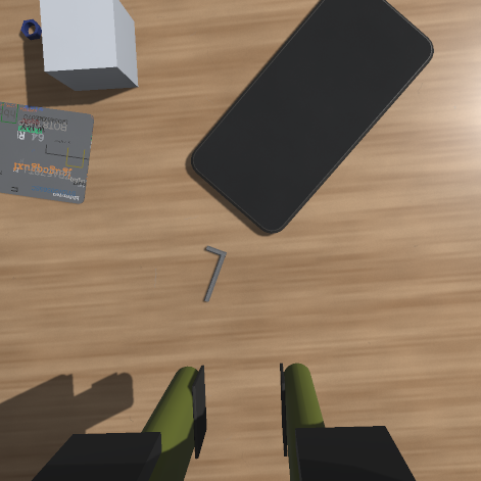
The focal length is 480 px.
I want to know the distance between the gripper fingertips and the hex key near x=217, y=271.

13.7 cm

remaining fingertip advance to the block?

10.0 cm

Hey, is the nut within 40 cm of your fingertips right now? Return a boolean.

True

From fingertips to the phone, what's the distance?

17.8 cm

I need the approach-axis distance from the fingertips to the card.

13.8 cm

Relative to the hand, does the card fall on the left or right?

Left

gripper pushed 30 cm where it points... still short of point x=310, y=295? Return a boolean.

False

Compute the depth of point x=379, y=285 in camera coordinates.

28.9 cm

